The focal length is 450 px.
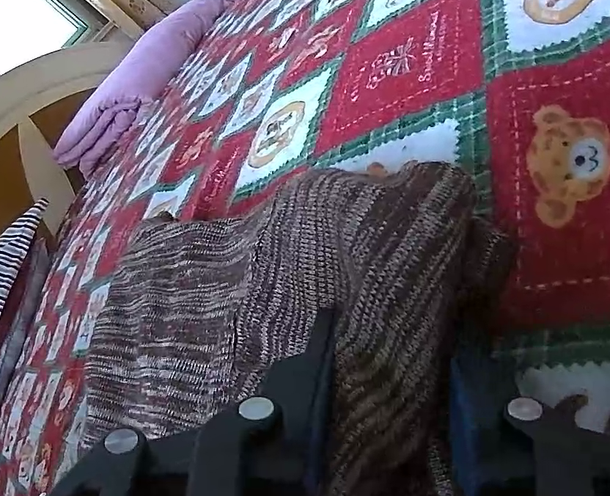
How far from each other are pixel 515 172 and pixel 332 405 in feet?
0.288

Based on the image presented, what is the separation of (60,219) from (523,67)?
57.26 inches

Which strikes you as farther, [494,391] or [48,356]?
[48,356]

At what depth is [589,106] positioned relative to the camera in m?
0.112

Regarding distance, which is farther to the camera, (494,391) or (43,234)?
(43,234)

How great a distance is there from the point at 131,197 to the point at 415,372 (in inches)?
20.21

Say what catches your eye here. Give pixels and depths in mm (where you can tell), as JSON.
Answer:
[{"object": "pink pillow", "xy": [124, 98], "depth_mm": 990}, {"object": "sweater", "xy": [234, 289]}]

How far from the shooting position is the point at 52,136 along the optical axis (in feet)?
4.359

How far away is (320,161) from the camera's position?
212mm

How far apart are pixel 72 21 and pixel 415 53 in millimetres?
1939

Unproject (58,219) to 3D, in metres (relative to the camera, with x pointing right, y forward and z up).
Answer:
(-0.805, 1.301, 0.071)

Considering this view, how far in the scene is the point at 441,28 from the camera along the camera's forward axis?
0.190 metres

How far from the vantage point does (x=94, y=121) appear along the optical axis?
1074mm

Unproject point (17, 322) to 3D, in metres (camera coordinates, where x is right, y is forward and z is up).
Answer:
(-0.652, 0.853, -0.178)

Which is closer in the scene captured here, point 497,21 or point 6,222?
point 497,21

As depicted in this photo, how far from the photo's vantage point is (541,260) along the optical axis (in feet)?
0.346

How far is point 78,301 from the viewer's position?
1.724ft

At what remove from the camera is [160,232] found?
221 millimetres
